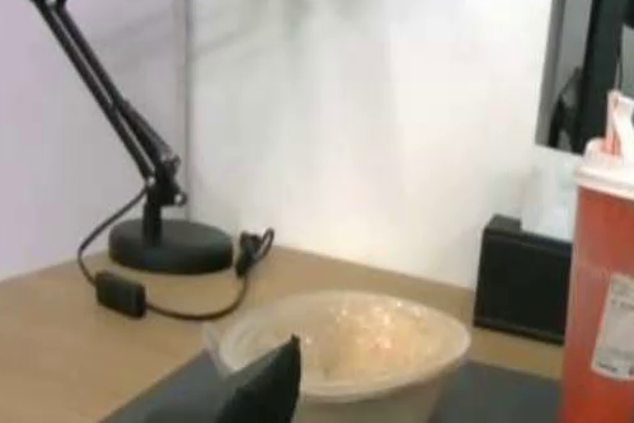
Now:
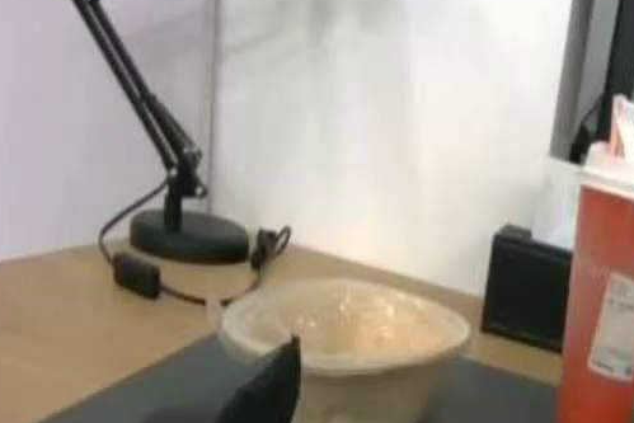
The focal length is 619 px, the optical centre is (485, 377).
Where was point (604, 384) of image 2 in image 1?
[607, 385]
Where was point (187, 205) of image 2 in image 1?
[166, 213]
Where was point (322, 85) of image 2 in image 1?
[300, 81]
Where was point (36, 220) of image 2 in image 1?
[7, 235]
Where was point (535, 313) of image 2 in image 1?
[529, 305]
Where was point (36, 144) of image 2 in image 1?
[3, 156]
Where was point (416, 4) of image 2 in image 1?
out of view
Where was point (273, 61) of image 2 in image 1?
[249, 58]
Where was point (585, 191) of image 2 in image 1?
[583, 192]
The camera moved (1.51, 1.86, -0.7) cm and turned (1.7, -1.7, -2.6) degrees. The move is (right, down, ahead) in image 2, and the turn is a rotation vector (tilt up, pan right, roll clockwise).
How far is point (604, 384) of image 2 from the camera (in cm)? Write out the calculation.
In image 1: (607, 385)
Lens distortion: small
With the camera's turn undone = (607, 385) rotated by (-1.7, 1.7, 2.6) degrees = (625, 409)
Shift in y = 409 - 384 = 25 px
Pixels from centre = 409 - 377 = 32 px
Depth = (focal length * move down - pixels from centre * move ahead) / shift = (619 * 1.86 - 32 * (-0.7)) / 25 = (1151.34 - (-22.4)) / 25 = 1173.74 / 25 = 46.9 cm
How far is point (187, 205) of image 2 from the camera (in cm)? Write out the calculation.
In image 1: (166, 213)
Lens distortion: small, but non-square pixels can throw off triangulation
Depth by eye: about 96.8 cm
